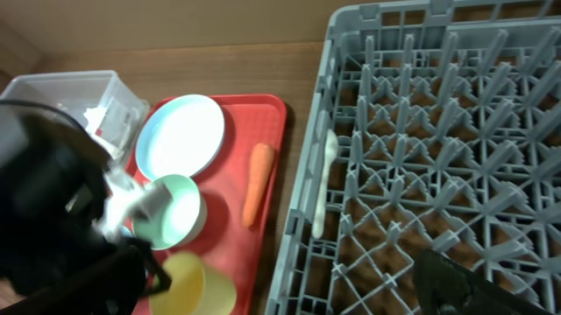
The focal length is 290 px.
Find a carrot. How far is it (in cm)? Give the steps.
Position in the image: (261, 158)
Opposite edges: (245, 225), (265, 144)
Span in the image = sqrt((265 - 245)^2 + (225 - 144)^2) = 83 px
True span: about 12.6 cm
Distance from the camera = focal length * true span / span in the image = 290 * 12.6 / 83 = 44.0 cm
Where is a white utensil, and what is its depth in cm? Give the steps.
Position in the image: (331, 145)
Opposite edges: (316, 238), (334, 132)
Span in the image = sqrt((334 - 316)^2 + (238 - 132)^2) = 108 px
True span: about 15.1 cm
Distance from the camera = focal length * true span / span in the image = 290 * 15.1 / 108 = 40.5 cm
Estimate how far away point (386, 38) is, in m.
0.459
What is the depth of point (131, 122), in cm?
57.0
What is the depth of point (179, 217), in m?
0.457
